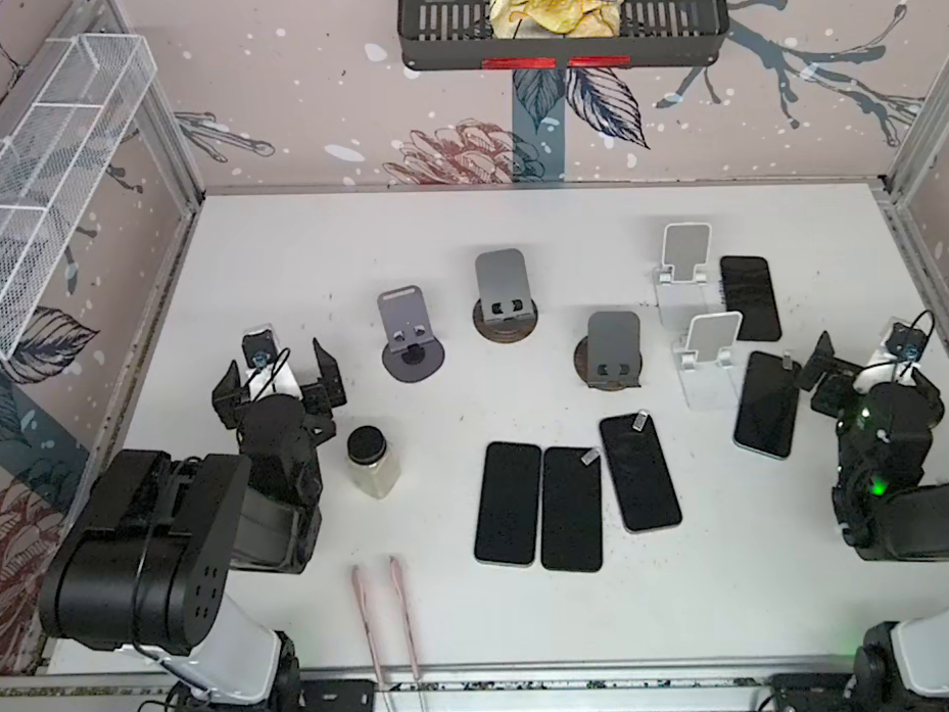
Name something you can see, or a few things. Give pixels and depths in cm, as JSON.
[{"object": "black phone with teal edge", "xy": [760, 429], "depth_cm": 95.0}, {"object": "grey round phone stand", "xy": [413, 353], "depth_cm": 102.4}]
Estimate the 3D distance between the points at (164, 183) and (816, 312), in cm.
103.8
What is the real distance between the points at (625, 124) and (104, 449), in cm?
89.6
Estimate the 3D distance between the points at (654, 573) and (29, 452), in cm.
74.4
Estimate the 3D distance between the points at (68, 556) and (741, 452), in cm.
73.8
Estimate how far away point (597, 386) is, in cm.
97.9
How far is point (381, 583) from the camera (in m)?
0.842
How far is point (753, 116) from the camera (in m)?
1.193
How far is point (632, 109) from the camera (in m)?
1.190
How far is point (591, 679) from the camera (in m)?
0.778
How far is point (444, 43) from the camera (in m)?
0.949
